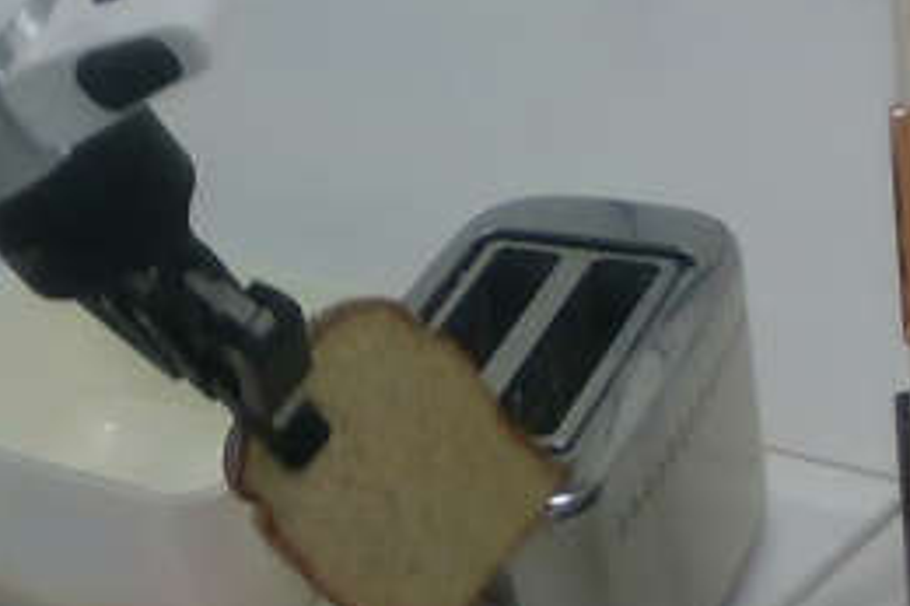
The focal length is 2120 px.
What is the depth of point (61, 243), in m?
0.715
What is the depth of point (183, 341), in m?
0.762
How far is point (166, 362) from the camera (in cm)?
79.1
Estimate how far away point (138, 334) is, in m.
0.784
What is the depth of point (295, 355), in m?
0.754
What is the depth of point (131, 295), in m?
0.770
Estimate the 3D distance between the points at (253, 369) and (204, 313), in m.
0.026
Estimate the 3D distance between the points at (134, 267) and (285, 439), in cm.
11.7
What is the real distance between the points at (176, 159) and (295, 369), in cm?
9.3
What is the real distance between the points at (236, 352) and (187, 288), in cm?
2.8
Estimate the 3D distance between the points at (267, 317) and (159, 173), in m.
0.062
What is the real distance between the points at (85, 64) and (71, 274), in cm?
8.5
